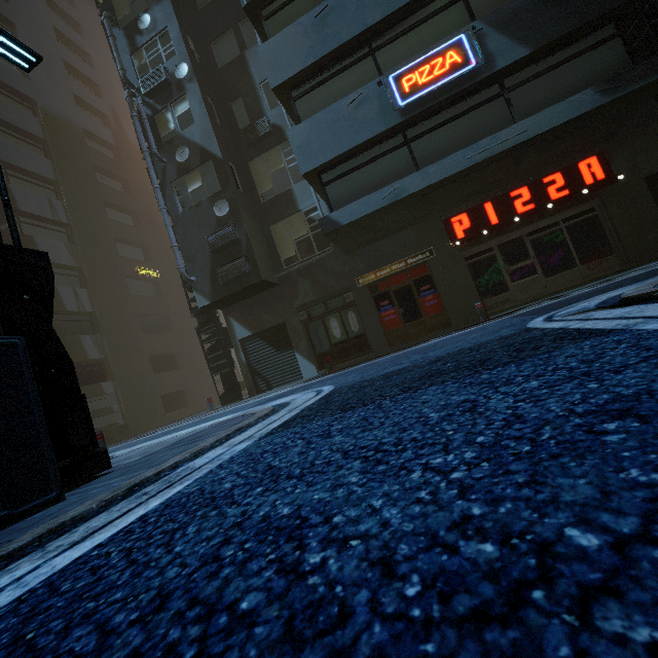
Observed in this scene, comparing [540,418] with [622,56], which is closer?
[540,418]

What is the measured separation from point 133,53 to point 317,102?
32.3 feet

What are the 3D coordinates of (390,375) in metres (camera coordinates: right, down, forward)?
(0.77, 0.59, 4.12)

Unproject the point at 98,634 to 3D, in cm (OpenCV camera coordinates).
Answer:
(-54, 72, 77)

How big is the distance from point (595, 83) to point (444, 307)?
694cm

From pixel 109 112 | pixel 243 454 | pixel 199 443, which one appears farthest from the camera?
pixel 109 112

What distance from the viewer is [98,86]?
28250mm

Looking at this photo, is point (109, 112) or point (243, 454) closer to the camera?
point (243, 454)

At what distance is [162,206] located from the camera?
41.7 feet

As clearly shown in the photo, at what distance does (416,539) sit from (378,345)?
11845mm

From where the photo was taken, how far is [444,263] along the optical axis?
38.5ft

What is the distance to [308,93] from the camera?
408 inches

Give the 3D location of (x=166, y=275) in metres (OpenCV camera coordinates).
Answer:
(-13.71, -4.54, 27.67)

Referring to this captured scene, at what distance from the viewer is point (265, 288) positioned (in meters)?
13.5

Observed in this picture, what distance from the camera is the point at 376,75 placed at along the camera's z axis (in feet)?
31.9

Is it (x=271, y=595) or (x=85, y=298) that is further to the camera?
(x=85, y=298)

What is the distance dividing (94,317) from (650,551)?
82.9 ft

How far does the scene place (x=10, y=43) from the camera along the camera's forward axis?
5219mm

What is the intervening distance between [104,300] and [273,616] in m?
25.5

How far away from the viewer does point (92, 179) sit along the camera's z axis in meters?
23.9

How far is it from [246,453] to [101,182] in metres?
30.2

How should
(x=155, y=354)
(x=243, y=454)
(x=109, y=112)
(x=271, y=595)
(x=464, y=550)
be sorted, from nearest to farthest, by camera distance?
(x=464, y=550) < (x=271, y=595) < (x=243, y=454) < (x=155, y=354) < (x=109, y=112)

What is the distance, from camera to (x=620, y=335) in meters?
1.97
